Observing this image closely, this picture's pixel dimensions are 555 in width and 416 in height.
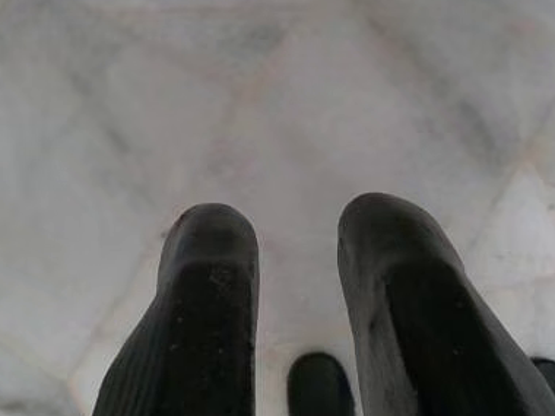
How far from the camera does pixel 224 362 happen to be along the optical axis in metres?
0.061

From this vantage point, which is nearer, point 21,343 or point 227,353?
point 227,353

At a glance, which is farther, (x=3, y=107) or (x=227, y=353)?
(x=3, y=107)

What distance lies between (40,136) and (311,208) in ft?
1.044

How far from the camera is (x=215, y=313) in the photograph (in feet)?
0.214

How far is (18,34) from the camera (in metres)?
0.682

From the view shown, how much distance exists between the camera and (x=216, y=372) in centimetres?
6.0

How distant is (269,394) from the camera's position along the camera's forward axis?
2.071 ft

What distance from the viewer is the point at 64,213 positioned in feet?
2.154

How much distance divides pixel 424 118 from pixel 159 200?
0.307 metres

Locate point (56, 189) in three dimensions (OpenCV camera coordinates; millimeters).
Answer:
(-249, -21, 660)

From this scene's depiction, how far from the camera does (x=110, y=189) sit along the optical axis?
65.9 centimetres

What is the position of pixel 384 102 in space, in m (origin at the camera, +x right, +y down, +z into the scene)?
(0.119, -0.117, 0.667)

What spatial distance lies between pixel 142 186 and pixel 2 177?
6.35 inches

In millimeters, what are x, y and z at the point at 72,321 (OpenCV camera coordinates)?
(-225, 124, 642)

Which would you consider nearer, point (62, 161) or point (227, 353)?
point (227, 353)

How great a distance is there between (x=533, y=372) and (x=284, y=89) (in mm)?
616

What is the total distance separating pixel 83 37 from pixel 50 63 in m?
0.049

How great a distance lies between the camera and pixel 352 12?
2.225 feet

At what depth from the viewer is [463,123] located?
666mm

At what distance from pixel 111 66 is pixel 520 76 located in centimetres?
46.3
